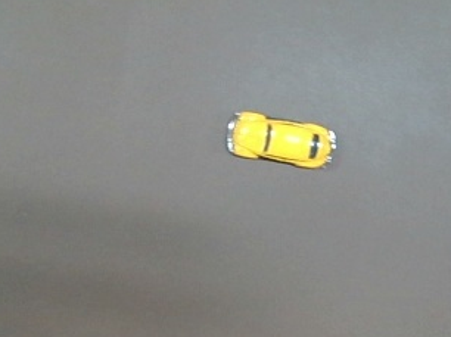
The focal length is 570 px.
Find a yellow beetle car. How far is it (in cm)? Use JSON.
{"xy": [255, 136], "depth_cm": 59.6}
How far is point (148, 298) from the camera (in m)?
0.66
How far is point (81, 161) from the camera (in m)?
0.64
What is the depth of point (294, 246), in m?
0.65
